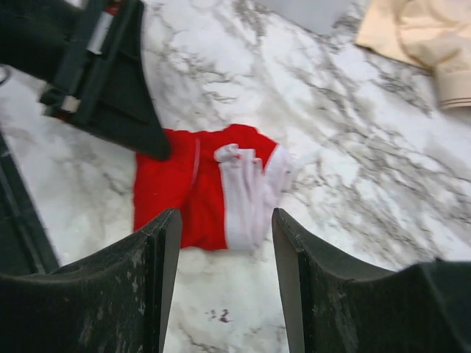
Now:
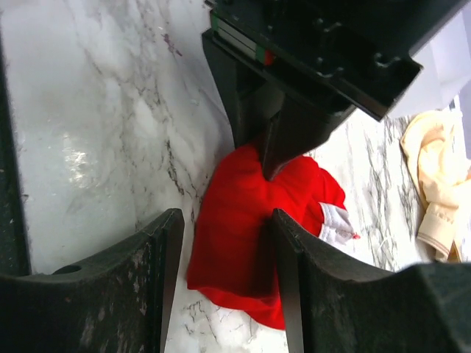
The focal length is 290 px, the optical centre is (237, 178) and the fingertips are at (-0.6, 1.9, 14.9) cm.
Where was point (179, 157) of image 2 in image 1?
[114, 177]
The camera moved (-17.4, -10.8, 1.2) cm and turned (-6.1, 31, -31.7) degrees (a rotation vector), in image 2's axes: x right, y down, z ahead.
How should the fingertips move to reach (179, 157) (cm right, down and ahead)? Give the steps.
Same point in image 1: (114, 177)
Lens distortion: small
Corrected for the turn = (114, 177) rotated by (6.1, -31, 31.7) degrees = (-110, -23)
Disparity in x = -110 - 179 = -289 px
Pixels from centre = -110 - 237 = -347 px
Depth = (focal length * move right - pixels from centre * move ahead) / disparity = (290 * (-17.4) - (-347) * 1.2) / (-289) = (-5046 - (-416.4)) / (-289) = -4629.6 / (-289) = 16.0 cm
Right of the camera = (x - centre x) * depth / focal length = (179 - 237) * 16.0 / 290 = -3.2 cm
Down from the camera = (y - centre y) * depth / focal length = (157 - 178) * 16.0 / 290 = -1.2 cm
Offset = (right, down, depth) - fingertips = (-3.2, -1.2, 16.0) - (-0.6, 1.9, 14.9) = (-2.6, -3.1, 1.1) cm
Would the fingertips close on that exact spot? no
